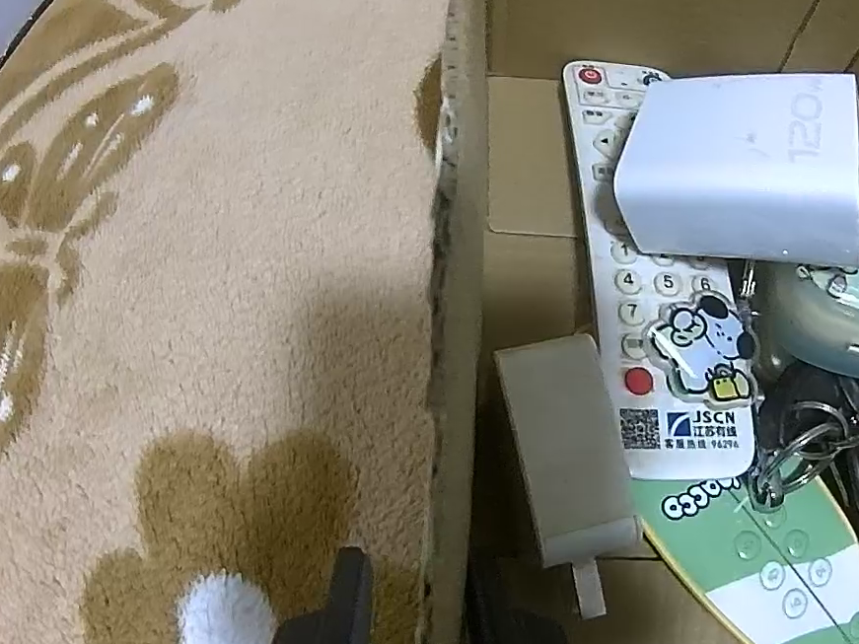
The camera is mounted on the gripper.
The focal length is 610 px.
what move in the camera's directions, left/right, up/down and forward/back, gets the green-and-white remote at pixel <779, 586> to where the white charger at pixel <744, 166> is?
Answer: Left 2.8cm, up 10.7cm, back 2.9cm.
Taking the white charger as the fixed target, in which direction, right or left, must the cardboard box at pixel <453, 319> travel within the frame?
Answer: Right.
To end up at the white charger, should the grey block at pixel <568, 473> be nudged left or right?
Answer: Right.
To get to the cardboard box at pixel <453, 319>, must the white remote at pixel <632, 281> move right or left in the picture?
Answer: Left.
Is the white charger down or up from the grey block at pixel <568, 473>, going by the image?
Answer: Up.
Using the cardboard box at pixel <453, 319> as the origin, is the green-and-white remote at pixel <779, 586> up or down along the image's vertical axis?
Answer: Down.
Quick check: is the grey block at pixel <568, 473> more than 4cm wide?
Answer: Nope.
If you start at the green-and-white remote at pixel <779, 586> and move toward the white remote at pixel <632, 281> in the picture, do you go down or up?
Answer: Up.
